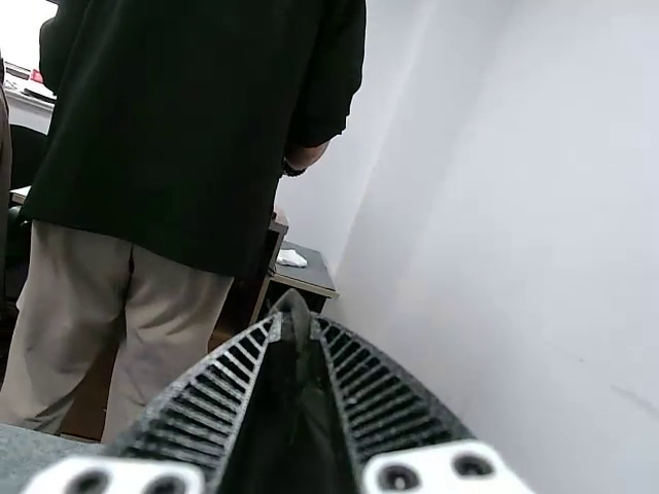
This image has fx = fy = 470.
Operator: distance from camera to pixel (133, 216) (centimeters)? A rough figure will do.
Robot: 70
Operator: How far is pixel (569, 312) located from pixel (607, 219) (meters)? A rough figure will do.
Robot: 0.19
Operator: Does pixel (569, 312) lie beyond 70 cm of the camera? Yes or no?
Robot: Yes
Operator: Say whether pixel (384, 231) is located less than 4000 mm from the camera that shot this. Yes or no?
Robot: Yes
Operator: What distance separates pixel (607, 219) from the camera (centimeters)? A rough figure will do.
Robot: 88
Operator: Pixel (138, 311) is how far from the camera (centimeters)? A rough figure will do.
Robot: 79
